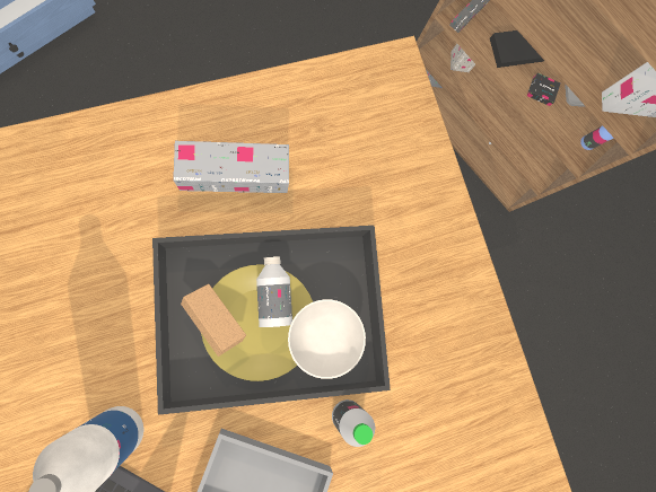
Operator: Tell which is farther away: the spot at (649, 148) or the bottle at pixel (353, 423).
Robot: the spot at (649, 148)
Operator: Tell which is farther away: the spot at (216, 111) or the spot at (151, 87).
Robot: the spot at (151, 87)
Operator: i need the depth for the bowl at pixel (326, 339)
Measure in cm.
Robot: 92.8 centimetres
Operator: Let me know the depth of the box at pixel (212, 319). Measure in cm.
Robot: 86.8 centimetres
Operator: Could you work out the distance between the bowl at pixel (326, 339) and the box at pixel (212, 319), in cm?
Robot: 21.3 centimetres
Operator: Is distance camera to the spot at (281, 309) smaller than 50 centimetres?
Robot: no
